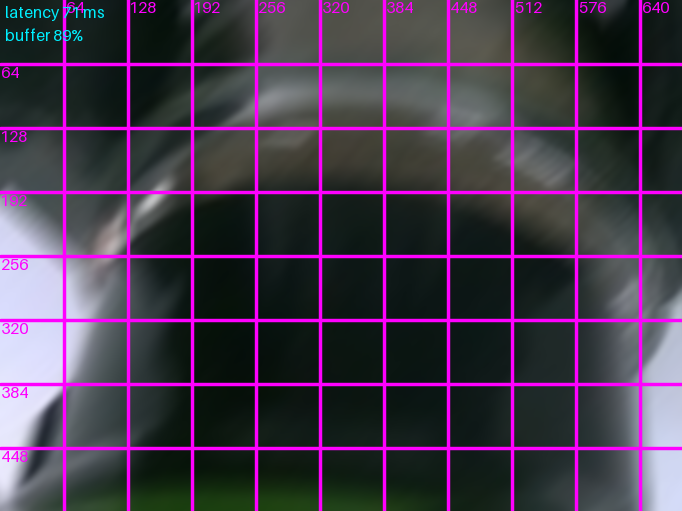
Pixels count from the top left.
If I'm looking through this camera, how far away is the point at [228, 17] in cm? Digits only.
7.2
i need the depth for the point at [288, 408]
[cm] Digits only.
5.1
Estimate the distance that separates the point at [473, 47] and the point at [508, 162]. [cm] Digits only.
0.8
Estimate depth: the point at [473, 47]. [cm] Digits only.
6.5
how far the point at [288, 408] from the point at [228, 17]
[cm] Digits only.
3.2
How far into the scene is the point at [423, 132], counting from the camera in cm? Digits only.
6.1
